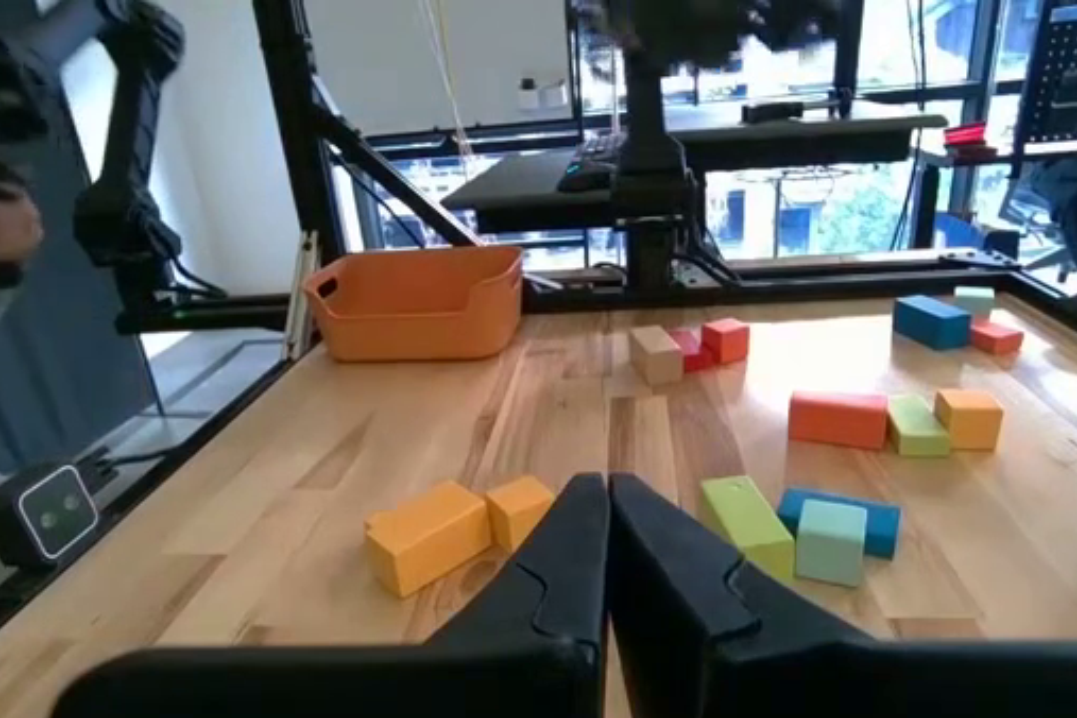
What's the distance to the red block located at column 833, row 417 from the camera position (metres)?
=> 0.453
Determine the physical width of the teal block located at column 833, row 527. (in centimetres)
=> 2.9
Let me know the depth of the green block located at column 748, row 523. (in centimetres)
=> 33.9
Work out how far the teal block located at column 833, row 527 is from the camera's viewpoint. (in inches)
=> 13.1
